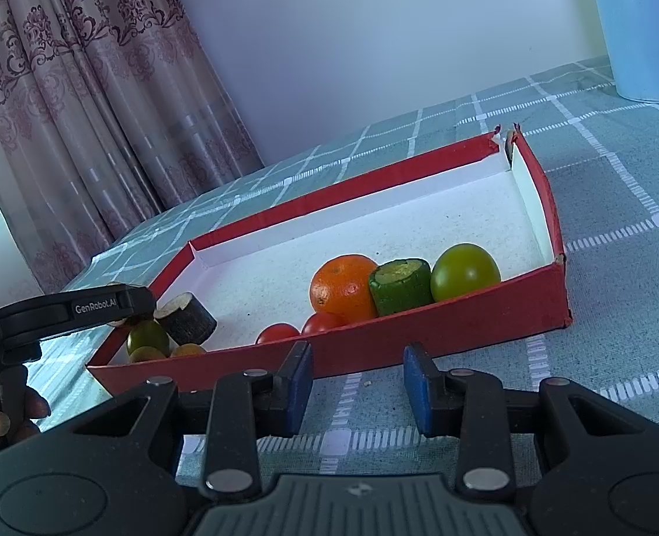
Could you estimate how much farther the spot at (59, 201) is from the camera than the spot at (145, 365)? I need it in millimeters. The spot at (59, 201) is farther by 780mm.
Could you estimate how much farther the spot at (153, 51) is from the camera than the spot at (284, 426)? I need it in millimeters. The spot at (153, 51) is farther by 1119mm.
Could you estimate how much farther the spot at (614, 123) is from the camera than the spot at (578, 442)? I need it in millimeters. The spot at (614, 123) is farther by 255mm.
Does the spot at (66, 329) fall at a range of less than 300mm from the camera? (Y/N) Y
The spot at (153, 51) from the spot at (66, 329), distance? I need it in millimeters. Estimated: 1331mm.
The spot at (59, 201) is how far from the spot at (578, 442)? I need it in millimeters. About 1240mm.
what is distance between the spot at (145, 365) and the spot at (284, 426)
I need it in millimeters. About 168mm.
